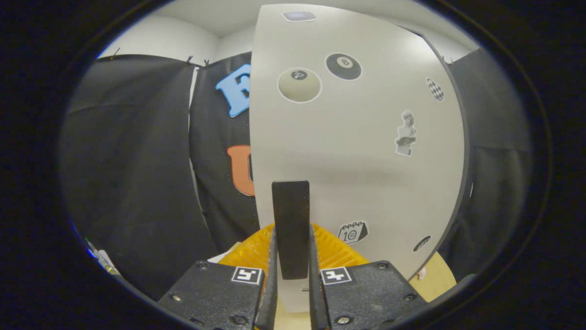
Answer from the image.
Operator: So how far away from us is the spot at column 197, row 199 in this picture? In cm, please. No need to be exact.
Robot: It's about 90 centimetres away.
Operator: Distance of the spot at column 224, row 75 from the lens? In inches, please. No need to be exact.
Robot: It's 32 inches away.
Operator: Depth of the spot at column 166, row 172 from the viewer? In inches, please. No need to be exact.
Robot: Roughly 27 inches from the viewpoint.
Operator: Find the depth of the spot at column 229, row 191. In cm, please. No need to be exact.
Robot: Estimated at 86 centimetres.
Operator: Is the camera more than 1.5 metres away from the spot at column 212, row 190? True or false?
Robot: False.
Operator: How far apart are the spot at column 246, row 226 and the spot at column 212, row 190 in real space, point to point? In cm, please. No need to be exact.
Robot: My estimate is 33 centimetres.
